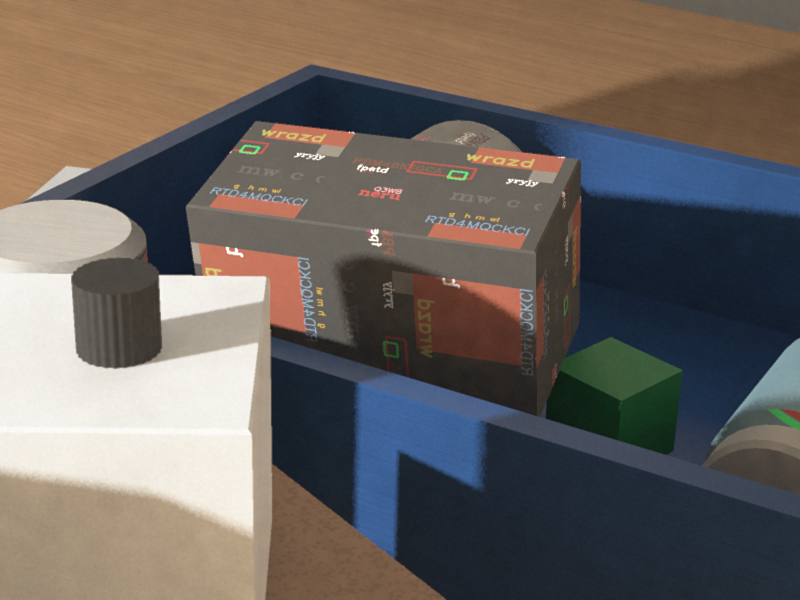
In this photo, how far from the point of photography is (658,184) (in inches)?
28.50

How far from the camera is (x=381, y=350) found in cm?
58.6

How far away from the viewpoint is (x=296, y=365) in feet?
1.75

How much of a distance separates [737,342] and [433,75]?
0.38 m

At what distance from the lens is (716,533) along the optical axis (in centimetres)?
47.6

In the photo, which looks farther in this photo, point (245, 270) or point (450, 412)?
point (245, 270)

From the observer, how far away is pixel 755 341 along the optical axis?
0.71m

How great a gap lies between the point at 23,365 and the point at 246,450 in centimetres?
5.7

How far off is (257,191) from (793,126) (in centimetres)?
47.7

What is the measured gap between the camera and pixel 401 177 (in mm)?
586

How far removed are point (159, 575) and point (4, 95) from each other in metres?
0.67

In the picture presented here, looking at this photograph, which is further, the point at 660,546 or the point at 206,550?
the point at 660,546

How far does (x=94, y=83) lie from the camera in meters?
1.00

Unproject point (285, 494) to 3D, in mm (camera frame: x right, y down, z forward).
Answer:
(-31, 53, 452)

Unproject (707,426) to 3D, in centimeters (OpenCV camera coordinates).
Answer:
(12.0, 4.9, 64.7)

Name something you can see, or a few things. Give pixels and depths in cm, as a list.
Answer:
- cube [618,395]: 59.2 cm

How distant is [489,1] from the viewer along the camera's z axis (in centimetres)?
118.3

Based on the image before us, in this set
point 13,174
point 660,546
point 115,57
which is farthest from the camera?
point 115,57
